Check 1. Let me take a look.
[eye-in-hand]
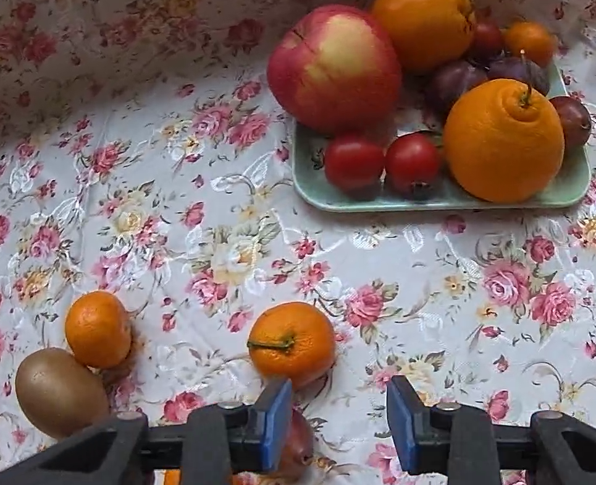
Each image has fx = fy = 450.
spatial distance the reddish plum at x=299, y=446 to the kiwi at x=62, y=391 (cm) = 12.6
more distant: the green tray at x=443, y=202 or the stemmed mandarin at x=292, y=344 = green tray
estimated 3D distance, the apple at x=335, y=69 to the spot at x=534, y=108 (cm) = 10.2
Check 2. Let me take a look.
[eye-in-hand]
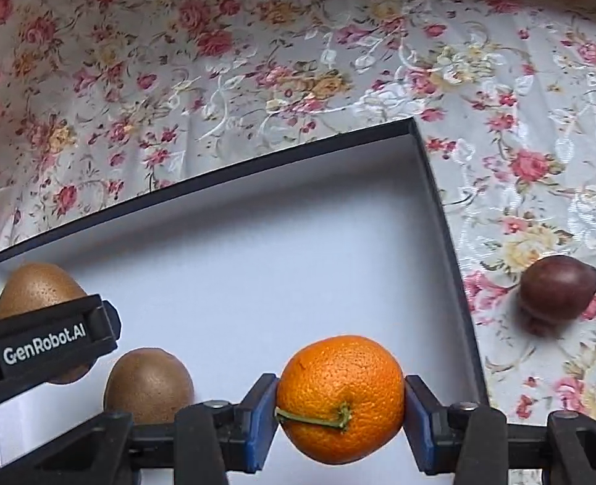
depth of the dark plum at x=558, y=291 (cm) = 19.2
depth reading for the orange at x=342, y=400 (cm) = 11.7
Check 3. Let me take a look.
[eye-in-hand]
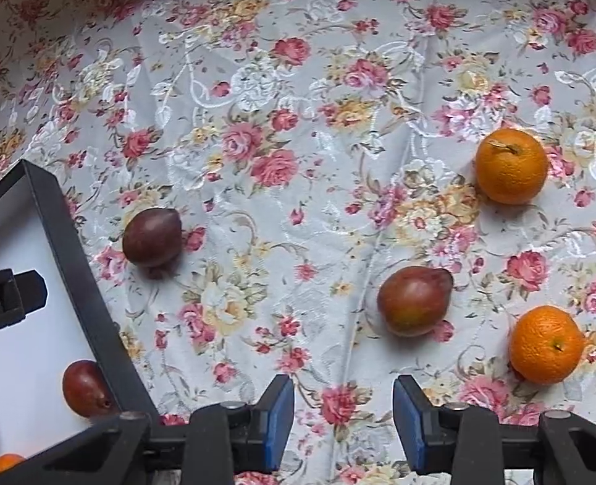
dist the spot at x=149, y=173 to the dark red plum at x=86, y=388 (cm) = 14.5
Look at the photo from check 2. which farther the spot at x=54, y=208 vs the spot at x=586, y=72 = spot at x=54, y=208
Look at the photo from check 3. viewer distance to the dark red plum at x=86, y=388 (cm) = 24.3
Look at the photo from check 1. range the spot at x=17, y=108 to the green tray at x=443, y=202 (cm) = 35.0
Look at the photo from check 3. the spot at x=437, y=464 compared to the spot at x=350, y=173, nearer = spot at x=437, y=464
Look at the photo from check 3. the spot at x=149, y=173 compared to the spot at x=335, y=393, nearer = spot at x=335, y=393
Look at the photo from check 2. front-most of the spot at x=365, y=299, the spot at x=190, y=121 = spot at x=365, y=299
